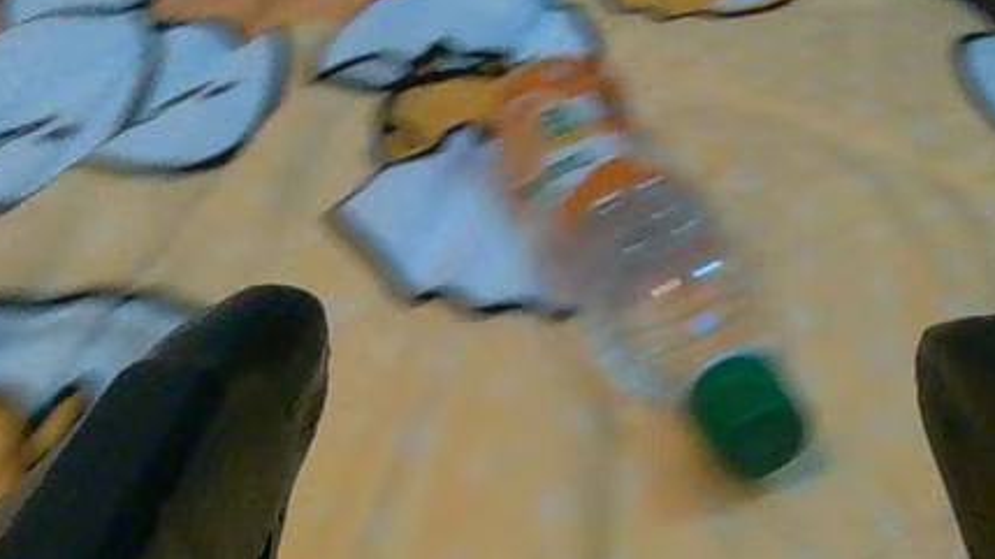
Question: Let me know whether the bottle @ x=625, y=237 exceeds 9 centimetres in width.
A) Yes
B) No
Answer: B) No

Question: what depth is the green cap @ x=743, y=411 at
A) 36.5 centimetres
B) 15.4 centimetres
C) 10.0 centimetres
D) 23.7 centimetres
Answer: D) 23.7 centimetres

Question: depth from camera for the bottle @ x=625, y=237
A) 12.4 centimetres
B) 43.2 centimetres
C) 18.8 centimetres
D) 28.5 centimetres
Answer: D) 28.5 centimetres

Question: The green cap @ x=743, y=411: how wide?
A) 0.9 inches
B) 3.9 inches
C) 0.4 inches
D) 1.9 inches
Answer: A) 0.9 inches

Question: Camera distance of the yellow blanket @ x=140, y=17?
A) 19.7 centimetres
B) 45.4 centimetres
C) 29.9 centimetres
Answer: B) 45.4 centimetres

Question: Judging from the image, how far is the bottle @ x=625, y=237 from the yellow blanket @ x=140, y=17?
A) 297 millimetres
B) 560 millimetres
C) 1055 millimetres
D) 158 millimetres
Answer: A) 297 millimetres

